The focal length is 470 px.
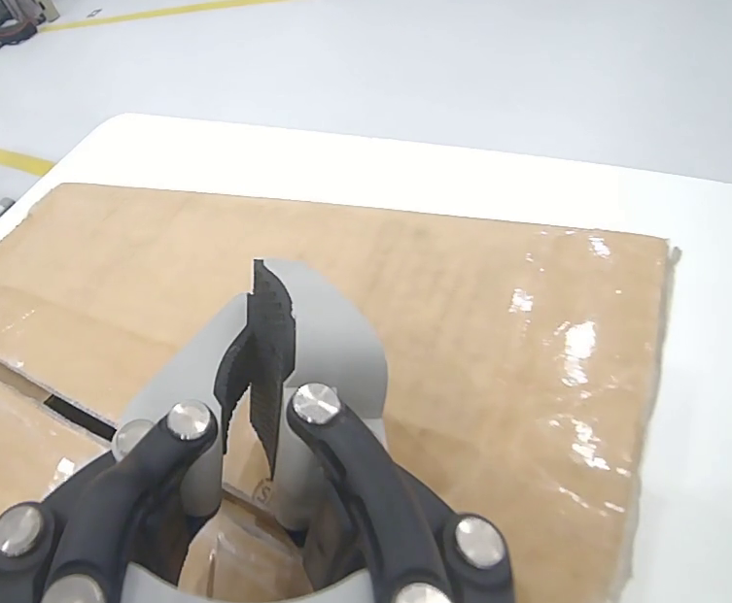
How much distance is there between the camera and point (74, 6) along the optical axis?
337.9cm

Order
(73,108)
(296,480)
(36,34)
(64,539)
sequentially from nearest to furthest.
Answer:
(64,539), (296,480), (73,108), (36,34)

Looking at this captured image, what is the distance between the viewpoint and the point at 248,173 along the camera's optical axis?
498 mm

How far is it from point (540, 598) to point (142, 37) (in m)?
3.219

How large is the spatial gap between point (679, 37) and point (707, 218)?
4.906 ft

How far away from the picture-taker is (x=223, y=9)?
8.050ft

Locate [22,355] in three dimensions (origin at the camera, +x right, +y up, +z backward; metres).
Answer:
(-0.147, -0.024, -0.174)

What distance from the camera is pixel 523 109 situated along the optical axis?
4.706 ft

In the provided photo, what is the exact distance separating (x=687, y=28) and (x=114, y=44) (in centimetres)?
280.4

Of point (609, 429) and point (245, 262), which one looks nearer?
point (609, 429)

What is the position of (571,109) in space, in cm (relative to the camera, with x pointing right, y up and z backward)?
(55.3, 52.7, -139.6)

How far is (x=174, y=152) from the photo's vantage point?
56.3 centimetres

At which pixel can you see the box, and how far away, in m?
(478, 348), 0.146 m

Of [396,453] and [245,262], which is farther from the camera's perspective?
[245,262]

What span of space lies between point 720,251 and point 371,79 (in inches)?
62.01

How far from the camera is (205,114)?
181.1cm

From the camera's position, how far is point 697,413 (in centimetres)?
28.3

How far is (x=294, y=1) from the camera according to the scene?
89.26 inches
